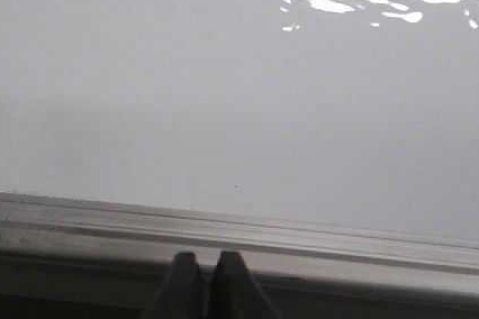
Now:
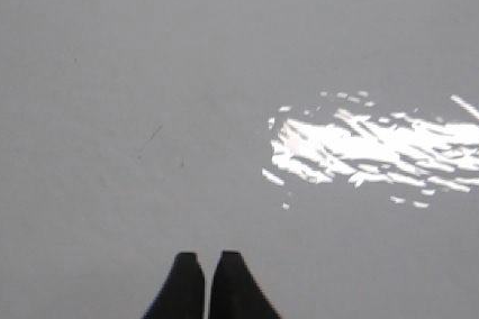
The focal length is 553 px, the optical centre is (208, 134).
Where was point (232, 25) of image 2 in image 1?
out of view
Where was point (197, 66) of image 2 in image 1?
out of view
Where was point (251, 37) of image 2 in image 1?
out of view
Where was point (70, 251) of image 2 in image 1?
out of view
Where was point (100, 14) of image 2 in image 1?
out of view
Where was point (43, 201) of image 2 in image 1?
out of view
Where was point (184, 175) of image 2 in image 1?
out of view
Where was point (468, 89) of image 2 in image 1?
out of view
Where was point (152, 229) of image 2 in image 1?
out of view
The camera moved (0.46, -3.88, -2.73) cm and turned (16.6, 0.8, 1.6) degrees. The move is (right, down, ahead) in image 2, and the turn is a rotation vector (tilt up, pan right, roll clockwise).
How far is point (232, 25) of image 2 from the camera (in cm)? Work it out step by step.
Same point in image 1: out of view, so can't triangulate
Depth by eye ~ 27.8 cm
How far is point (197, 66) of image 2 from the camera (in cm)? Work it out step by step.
Same point in image 1: out of view, so can't triangulate
Depth by eye ~ 26.8 cm
